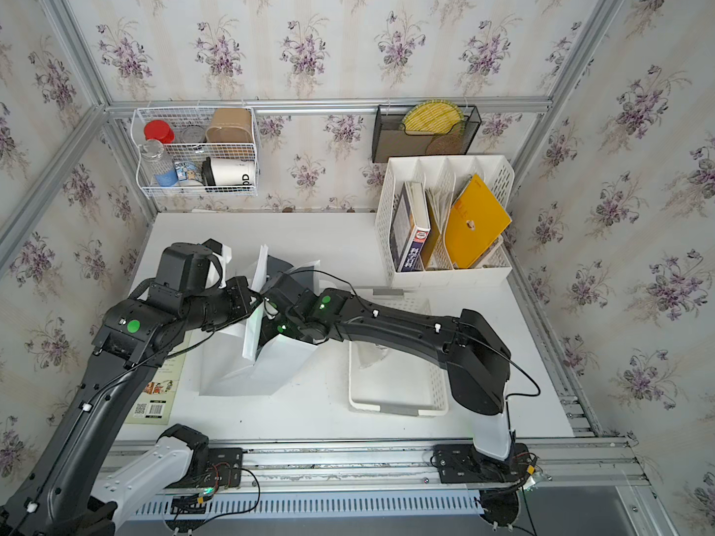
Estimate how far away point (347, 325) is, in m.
0.57
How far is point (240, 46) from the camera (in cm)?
87.4
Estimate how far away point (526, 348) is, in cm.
93.2
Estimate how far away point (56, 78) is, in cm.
80.0
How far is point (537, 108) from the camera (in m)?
0.97
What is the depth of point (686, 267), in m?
0.68
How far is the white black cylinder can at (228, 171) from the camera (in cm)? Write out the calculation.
Opposite edges: (201, 171), (254, 171)
Physical size: about 13.7 cm
Size in pixels = 254 - 201 = 53 px
Focal length: about 360 px
Depth = focal length * physical size / size in pixels = 360 * 13.7 / 53 = 93.1 cm
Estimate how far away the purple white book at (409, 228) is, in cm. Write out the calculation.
Opposite edges: (409, 182), (409, 273)
Physical size: about 24.2 cm
Size in pixels = 273 - 182 = 91 px
Depth = focal length * physical size / size in pixels = 360 * 24.2 / 91 = 95.7 cm
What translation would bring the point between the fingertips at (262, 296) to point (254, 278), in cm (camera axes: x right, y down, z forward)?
-1.5, -3.3, 0.5
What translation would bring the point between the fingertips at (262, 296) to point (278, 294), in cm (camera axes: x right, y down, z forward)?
3.3, -0.9, -3.4
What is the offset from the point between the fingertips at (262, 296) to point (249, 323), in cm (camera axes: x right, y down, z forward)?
-1.5, 3.7, -5.4
